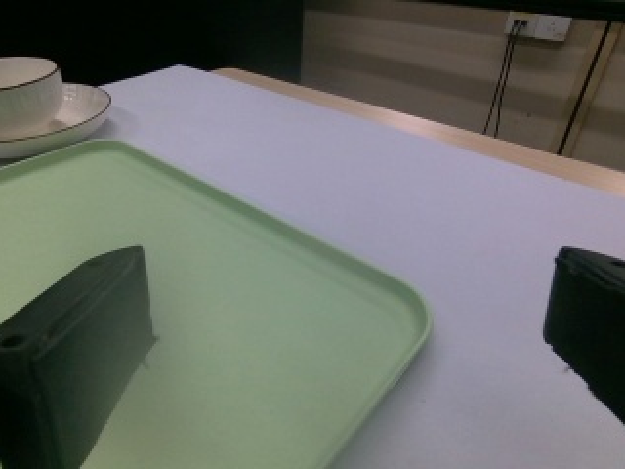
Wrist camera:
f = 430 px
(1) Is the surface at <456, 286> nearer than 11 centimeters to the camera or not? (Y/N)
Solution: N
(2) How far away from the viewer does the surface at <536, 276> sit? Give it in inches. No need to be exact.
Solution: 11
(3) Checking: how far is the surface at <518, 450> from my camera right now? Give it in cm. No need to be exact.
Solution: 19
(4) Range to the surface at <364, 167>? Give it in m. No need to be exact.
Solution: 0.40
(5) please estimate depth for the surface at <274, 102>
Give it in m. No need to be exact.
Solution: 0.55
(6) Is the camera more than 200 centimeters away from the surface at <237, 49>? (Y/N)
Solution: N
